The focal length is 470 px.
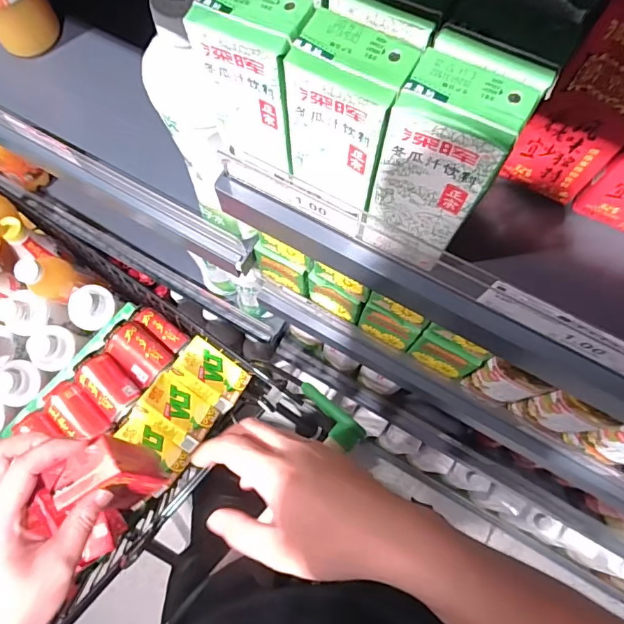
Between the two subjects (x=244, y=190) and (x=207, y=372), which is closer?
(x=244, y=190)

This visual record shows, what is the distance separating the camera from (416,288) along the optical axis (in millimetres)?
332

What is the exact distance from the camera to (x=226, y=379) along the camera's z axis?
0.693 meters

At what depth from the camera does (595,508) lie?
0.835 metres

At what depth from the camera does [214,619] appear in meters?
0.324

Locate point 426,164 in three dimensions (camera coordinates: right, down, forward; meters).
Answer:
(0.057, -0.074, 0.244)

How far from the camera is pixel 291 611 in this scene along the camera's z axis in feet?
1.059

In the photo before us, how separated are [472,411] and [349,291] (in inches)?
9.00

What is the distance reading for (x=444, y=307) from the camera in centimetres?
33.4

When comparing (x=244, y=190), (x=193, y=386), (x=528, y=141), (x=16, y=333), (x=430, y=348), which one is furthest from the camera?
(x=16, y=333)

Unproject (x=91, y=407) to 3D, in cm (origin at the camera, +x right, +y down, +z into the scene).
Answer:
(-35.6, 15.4, 72.6)

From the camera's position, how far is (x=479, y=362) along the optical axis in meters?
0.484

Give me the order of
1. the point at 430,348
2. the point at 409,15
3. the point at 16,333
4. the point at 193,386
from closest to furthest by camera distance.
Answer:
1. the point at 409,15
2. the point at 430,348
3. the point at 193,386
4. the point at 16,333

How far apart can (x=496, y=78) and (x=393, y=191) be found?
2.93 inches

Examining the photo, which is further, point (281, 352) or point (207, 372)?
point (281, 352)

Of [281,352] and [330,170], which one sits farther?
[281,352]

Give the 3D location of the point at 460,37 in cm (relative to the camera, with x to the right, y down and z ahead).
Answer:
(6.8, -12.6, 22.8)

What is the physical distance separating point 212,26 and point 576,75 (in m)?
0.196

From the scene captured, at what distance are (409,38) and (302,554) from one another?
294mm

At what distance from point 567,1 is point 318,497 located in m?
0.296

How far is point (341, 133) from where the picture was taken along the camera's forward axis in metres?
0.254

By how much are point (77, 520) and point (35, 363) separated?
58.3 cm

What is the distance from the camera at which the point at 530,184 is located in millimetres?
343
